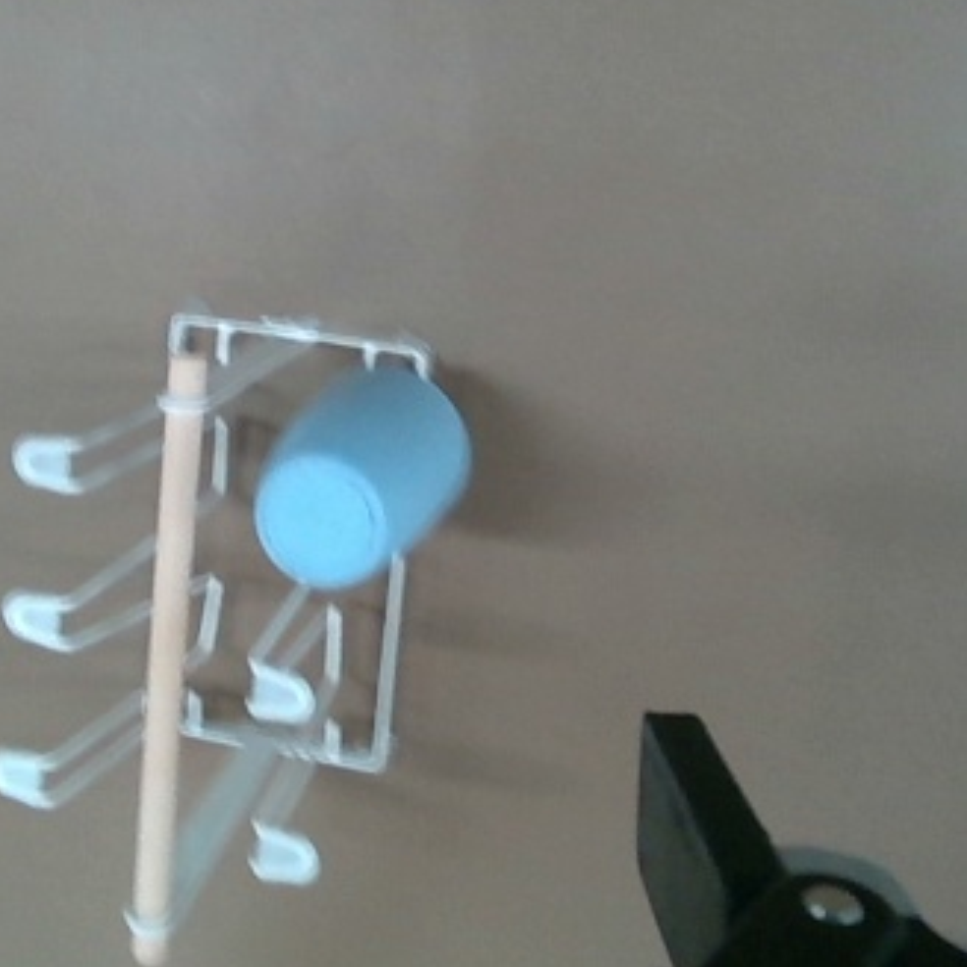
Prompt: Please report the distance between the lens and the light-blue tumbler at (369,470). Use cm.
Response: 43.0

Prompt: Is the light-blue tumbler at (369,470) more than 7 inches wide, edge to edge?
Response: no

